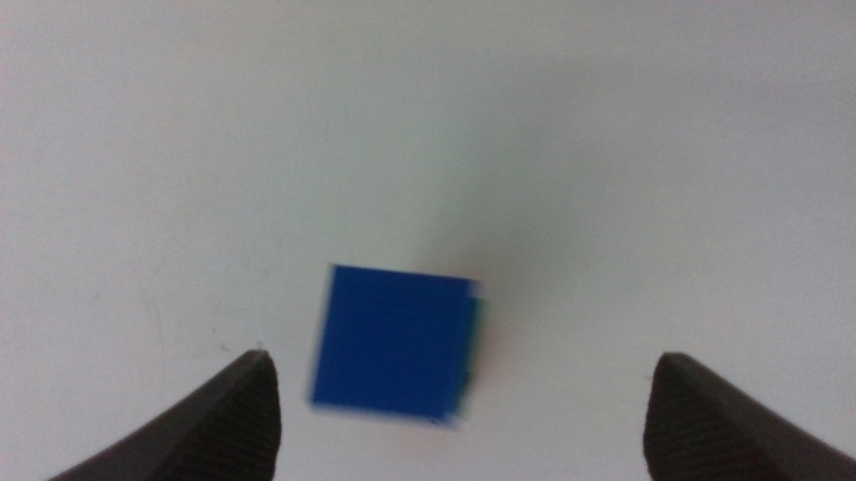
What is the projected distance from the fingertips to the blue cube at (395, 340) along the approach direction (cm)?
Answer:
9.3
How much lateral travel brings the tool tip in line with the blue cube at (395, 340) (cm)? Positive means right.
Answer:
-1.9
